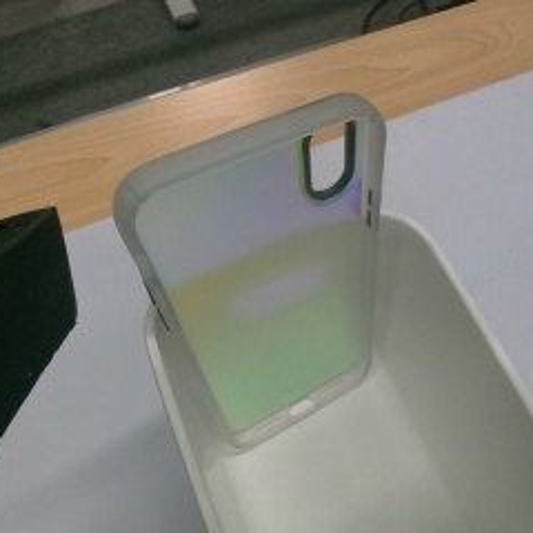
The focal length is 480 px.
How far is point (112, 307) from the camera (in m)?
0.248
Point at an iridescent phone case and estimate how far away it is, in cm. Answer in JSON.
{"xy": [249, 238], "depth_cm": 14.3}
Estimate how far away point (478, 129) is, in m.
0.306
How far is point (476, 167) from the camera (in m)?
0.292
